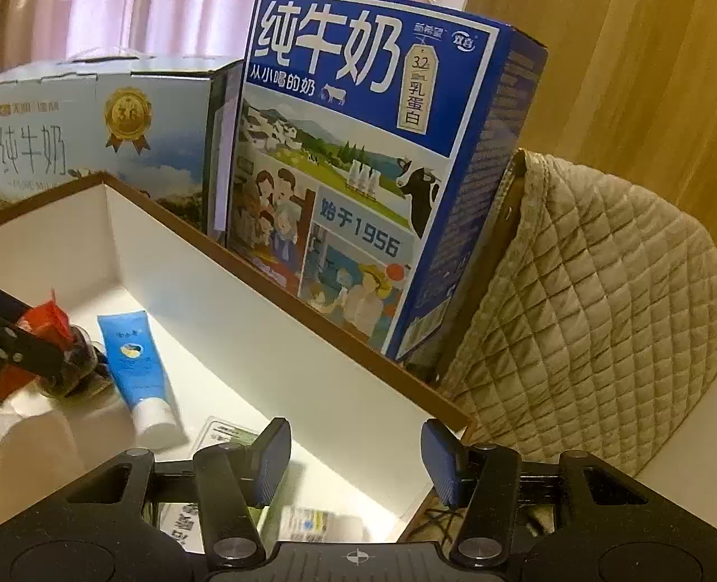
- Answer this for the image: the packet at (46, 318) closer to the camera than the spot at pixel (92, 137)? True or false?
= True
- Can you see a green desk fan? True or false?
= False
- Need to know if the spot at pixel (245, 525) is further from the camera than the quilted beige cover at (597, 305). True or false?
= False
